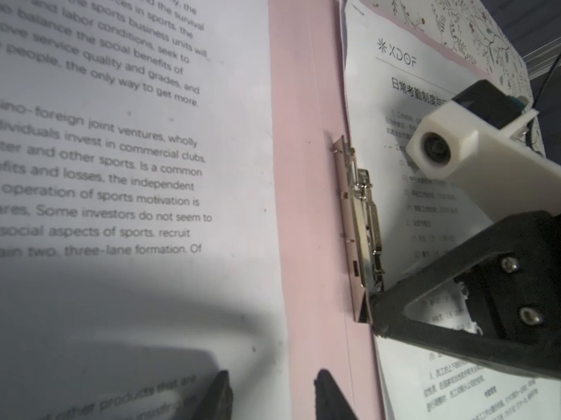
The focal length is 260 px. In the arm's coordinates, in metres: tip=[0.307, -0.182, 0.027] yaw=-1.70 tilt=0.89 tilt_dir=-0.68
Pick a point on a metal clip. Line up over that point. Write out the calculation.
Metal clip: at (358, 206)
Going straight down, the gripper lands at: (255, 381)
Error right in the image ~ 0.058 m
Error up in the image ~ 0.076 m
Image right, in the arm's axes = (cos(yaw), sin(yaw)) = (cos(-1.70), sin(-1.70)) = (-0.129, -0.992)
Image up, in the arm's axes = (-sin(yaw), cos(yaw)) = (0.992, -0.129)
Move = error right * image right + error up * image up = 0.058 * (-0.129, -0.992) + 0.076 * (0.992, -0.129) = (0.068, -0.067) m
New position = tip + move = (0.307, -0.182) + (0.068, -0.067) = (0.375, -0.249) m
Length of the move = sqrt(0.068**2 + (-0.067)**2) = 0.095 m
Lined up before the move (within 0.02 m)? 0.095 >= 0.02, so no
